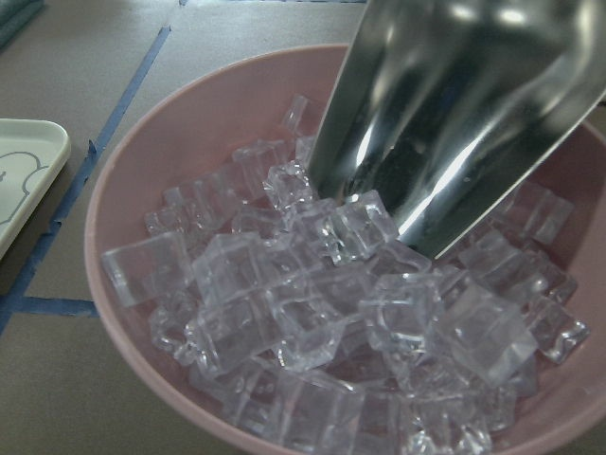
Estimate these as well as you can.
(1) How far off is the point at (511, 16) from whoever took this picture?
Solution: about 0.168 m
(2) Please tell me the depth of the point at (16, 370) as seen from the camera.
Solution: about 0.218 m
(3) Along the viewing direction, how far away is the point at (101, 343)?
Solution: about 0.227 m
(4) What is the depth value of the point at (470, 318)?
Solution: about 0.163 m
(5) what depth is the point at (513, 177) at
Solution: about 0.172 m
